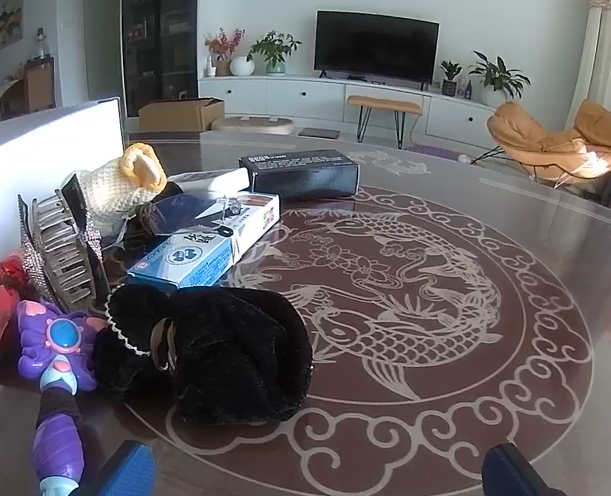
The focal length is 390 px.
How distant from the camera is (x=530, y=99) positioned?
7.887 feet

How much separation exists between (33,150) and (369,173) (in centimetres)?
36.8

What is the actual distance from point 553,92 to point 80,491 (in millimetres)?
3183

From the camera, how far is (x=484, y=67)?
242.4 centimetres

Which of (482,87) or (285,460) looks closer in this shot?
(285,460)

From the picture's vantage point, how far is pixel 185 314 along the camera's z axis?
15.6 cm

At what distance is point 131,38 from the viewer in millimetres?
2981

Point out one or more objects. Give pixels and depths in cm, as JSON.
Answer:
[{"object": "television", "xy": [375, 41], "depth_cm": 260.1}, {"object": "orange lounge chair", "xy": [568, 142], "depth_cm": 148.9}]

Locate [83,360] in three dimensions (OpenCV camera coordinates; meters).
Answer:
(-0.109, 0.049, 0.162)

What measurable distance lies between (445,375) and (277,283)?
120 millimetres

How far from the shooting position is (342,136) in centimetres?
271.9

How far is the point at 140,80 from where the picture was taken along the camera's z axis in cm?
316.6

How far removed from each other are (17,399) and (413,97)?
2832mm

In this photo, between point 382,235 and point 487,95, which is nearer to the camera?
point 382,235

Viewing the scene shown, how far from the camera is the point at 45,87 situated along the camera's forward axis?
330.1cm

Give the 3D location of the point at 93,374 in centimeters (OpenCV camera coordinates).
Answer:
(-10.3, 5.6, 16.1)

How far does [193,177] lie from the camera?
34.8 centimetres

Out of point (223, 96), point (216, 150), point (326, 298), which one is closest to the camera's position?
point (326, 298)
